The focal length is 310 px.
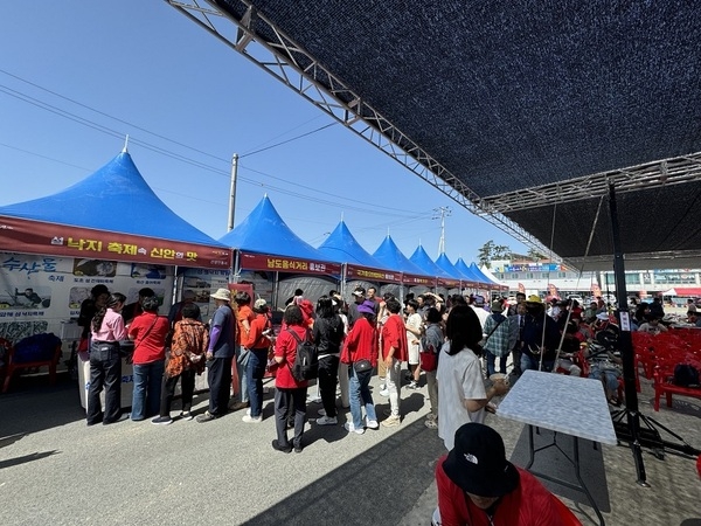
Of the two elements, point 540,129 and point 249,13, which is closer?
point 249,13

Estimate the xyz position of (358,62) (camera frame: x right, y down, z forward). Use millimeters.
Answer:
(90, -2364, 3672)

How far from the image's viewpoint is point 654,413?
449 centimetres

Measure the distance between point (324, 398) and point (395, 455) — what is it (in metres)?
1.19

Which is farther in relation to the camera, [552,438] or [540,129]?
[540,129]

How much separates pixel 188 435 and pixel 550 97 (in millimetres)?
6037

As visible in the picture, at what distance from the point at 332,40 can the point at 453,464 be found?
3897mm

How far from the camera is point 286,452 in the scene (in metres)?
3.26

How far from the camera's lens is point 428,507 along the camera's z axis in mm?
2410

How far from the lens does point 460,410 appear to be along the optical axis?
2.07 metres

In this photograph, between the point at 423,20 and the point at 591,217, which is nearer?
the point at 423,20

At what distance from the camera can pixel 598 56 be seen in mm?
3242

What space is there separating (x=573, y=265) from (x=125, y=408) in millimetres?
24371

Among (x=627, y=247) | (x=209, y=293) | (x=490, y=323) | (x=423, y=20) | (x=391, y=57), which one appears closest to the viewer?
(x=423, y=20)

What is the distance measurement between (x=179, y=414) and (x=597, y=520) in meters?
4.59

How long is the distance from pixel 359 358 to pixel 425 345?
0.93 meters

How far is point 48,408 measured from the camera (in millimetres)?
4316

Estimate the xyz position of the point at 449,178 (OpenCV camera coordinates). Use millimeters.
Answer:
(2203, -1890, 6945)

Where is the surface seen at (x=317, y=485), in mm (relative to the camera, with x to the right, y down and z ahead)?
(-289, 1933, 2703)

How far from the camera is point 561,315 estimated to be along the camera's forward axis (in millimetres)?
7277

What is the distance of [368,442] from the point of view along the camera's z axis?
11.6ft

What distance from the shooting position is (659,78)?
351 centimetres

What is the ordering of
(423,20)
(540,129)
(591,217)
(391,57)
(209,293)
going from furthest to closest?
(591,217) → (209,293) → (540,129) → (391,57) → (423,20)
